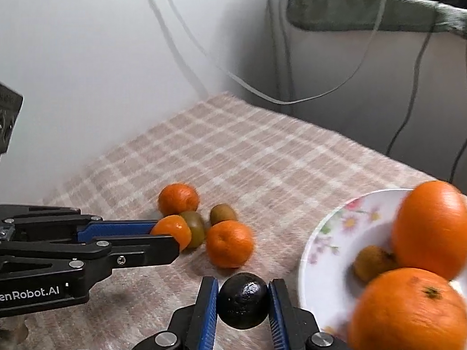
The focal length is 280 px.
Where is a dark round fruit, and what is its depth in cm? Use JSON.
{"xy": [243, 301], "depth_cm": 11.1}
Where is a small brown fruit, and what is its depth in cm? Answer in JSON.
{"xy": [371, 263], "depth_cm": 17.4}
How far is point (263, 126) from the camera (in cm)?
38.0
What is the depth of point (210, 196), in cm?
28.7
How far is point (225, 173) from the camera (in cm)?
31.3
